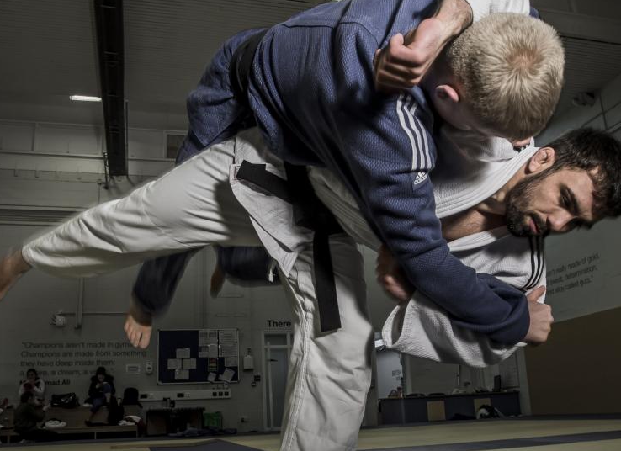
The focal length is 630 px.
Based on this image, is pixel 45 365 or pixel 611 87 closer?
pixel 611 87

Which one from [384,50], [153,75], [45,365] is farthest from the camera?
[45,365]

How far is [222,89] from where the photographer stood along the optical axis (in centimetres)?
162

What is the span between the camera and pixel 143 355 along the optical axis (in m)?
11.3

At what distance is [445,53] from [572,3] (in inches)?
295

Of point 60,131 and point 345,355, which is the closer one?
point 345,355

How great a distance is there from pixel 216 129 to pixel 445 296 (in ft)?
2.52

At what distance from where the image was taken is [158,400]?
10948 millimetres

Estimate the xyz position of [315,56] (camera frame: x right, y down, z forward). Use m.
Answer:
(0.01, -0.33, 1.26)

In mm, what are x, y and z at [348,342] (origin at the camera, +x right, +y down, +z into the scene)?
(81, 244, 1317)

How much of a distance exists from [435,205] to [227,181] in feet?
1.64

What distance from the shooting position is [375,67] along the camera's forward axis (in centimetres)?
111

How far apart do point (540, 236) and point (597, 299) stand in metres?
8.37

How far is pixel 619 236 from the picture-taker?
336 inches

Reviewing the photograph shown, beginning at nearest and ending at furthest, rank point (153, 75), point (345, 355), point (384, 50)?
point (384, 50), point (345, 355), point (153, 75)

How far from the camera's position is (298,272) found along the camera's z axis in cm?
143

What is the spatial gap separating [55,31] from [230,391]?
6.59 meters

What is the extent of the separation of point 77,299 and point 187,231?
10409mm

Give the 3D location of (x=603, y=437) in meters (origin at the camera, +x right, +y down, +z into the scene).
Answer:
(1.98, 1.43, 4.15)

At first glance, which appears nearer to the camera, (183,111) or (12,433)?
(12,433)

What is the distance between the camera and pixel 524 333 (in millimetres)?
1295

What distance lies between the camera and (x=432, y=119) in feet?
4.20

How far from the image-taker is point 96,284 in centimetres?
1138
